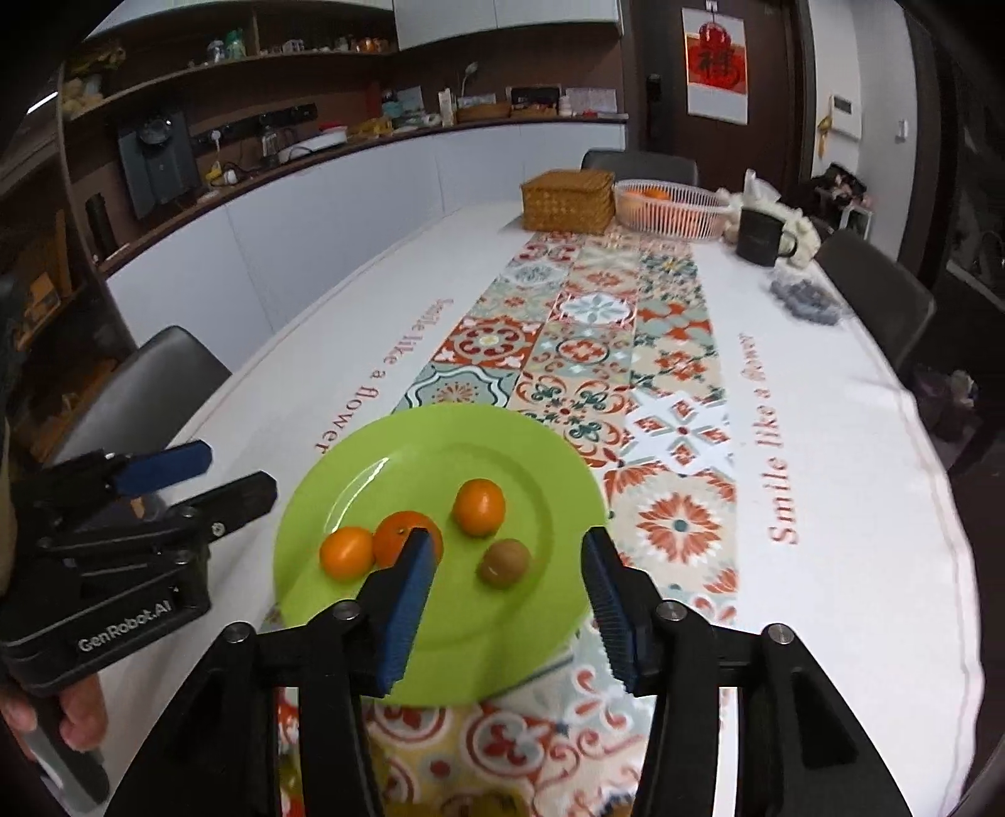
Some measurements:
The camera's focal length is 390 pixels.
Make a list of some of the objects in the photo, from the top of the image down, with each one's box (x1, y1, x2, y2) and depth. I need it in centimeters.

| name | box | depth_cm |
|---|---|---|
| brown wicker basket | [455, 102, 511, 124] | 135.8 |
| black chair | [581, 149, 699, 186] | 91.5 |
| brown wicker basket | [521, 169, 614, 234] | 60.6 |
| white plastic basket | [614, 179, 730, 241] | 56.6 |
| black mug | [736, 207, 798, 267] | 50.0 |
| green plate | [274, 404, 606, 706] | 18.5 |
| orange fruit | [452, 479, 506, 537] | 22.5 |
| orange fruit | [373, 510, 443, 568] | 20.7 |
| orange fruit | [318, 527, 374, 581] | 20.1 |
| brown round fruit | [477, 539, 531, 589] | 20.5 |

